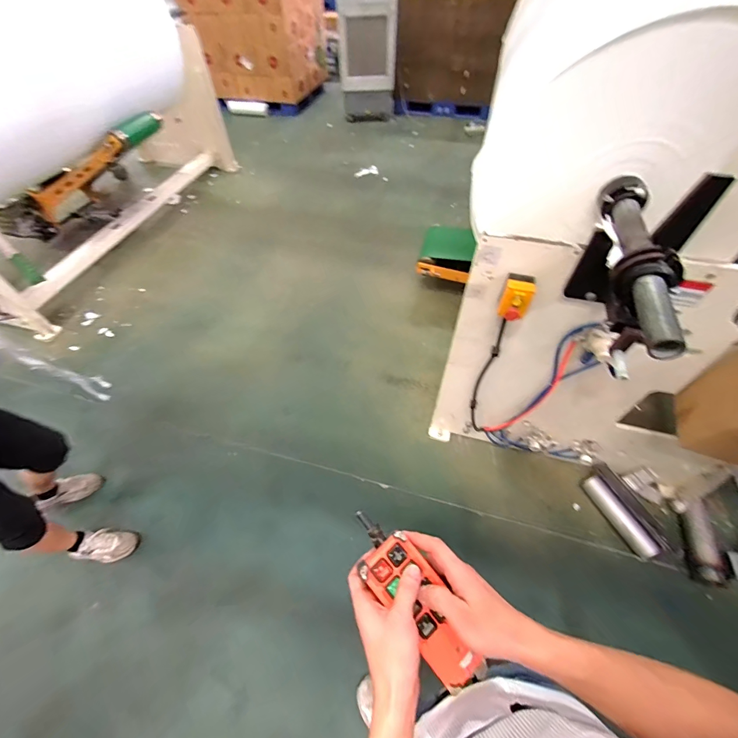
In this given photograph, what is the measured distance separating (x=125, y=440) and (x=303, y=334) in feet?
3.655

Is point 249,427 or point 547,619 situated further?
point 249,427

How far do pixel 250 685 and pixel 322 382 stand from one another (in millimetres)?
1293

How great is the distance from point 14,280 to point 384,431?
2344 millimetres

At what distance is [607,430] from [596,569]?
0.555m

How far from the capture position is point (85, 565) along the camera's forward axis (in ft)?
4.785

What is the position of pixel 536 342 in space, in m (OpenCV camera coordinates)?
(0.551, -0.089, 1.186)

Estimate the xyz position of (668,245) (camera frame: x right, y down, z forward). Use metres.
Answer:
(0.636, -0.263, 0.768)

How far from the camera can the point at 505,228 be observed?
1.329m

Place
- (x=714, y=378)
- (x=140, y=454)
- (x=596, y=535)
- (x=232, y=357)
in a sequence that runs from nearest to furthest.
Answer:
(x=714, y=378)
(x=596, y=535)
(x=140, y=454)
(x=232, y=357)

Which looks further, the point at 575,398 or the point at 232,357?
the point at 232,357

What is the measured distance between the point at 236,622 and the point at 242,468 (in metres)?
0.579

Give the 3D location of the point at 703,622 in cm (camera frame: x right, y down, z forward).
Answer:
(123.7, 93.9, 136.0)

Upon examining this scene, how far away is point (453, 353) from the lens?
1.326m

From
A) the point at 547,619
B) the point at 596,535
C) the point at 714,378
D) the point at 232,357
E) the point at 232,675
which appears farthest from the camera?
the point at 232,357

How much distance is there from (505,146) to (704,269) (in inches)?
28.02

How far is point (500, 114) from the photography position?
4.185ft

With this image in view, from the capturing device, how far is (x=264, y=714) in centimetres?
115.3

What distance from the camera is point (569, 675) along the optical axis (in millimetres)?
366

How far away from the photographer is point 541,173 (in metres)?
1.101

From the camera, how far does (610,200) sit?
93.4 cm

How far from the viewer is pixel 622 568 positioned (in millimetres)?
1457

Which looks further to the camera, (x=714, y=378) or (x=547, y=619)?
(x=547, y=619)
